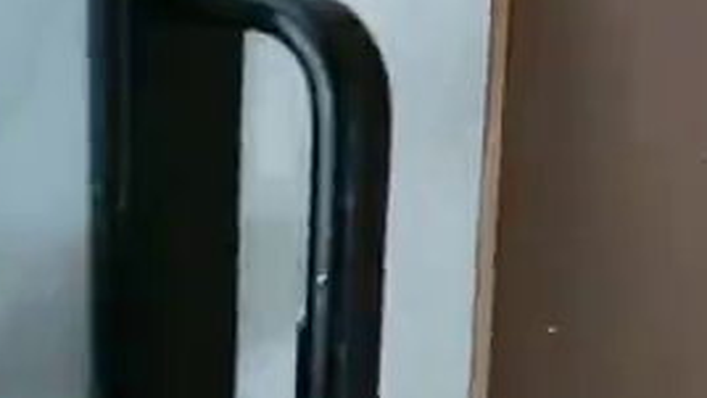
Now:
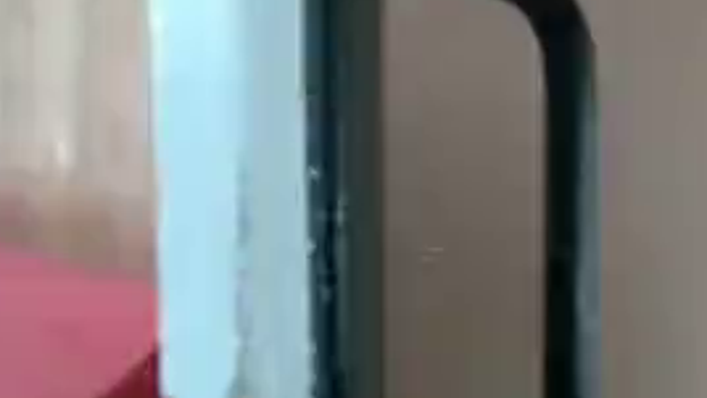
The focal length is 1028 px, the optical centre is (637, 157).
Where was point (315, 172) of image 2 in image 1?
moved
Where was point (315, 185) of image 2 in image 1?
moved
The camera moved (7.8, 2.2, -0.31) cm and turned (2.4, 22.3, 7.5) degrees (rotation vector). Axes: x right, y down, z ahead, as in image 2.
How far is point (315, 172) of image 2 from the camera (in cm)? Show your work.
Match in image 1: it moved, so can't triangulate
Depth ~ 11.9 cm
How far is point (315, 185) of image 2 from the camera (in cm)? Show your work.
Match in image 1: it moved, so can't triangulate
Depth ~ 12.0 cm
